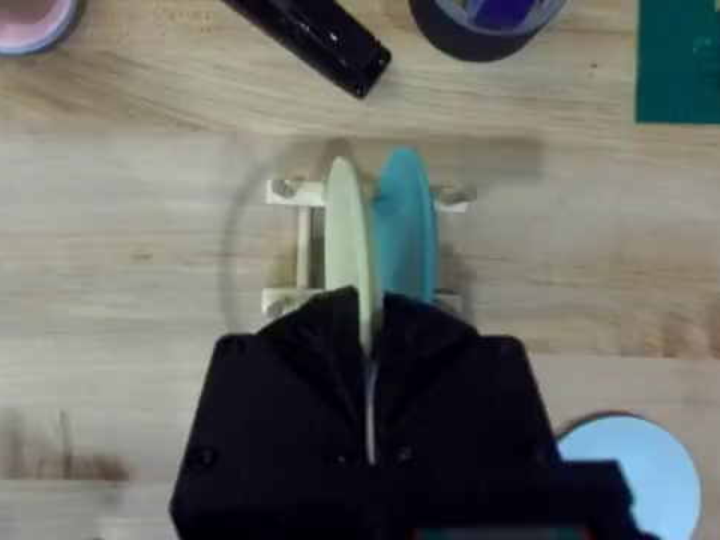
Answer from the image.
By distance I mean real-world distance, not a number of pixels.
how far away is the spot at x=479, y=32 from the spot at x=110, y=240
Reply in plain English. As the crow flies, the spot at x=110, y=240 to the spot at x=479, y=32 is 25.8 cm.
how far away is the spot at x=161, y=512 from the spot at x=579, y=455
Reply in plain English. As the crow flies, the spot at x=579, y=455 to the spot at x=161, y=512 is 27.9 cm.
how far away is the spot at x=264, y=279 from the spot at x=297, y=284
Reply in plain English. As the crow flies, the spot at x=297, y=284 to the spot at x=264, y=279 is 2.3 cm.
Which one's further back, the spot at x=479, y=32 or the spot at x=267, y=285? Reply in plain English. Of the pair the spot at x=479, y=32 and the spot at x=267, y=285, the one farther out is the spot at x=267, y=285.
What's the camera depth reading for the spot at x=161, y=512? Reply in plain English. From the viewpoint of this photo, the spot at x=161, y=512 is 36.1 cm away.
